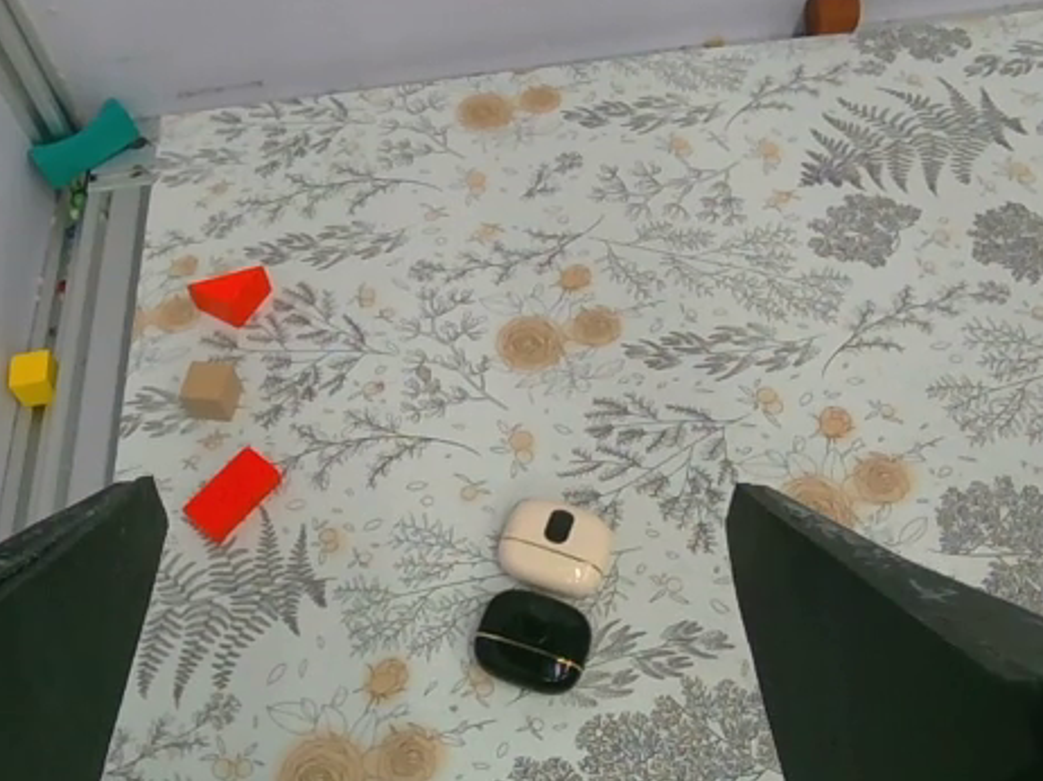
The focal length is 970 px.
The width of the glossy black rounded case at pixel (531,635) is 5.1 centimetres.
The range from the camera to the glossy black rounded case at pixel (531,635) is 45.5 centimetres.
